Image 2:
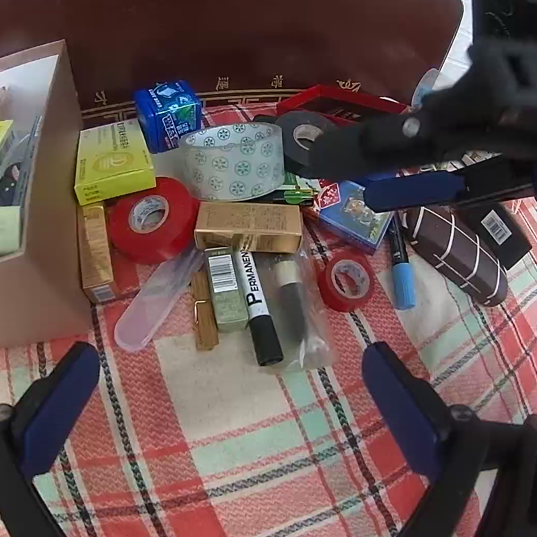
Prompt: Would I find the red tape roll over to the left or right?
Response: Left

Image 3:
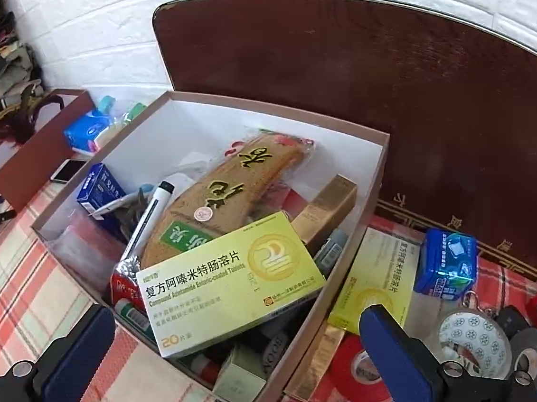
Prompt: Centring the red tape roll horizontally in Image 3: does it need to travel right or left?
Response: Left

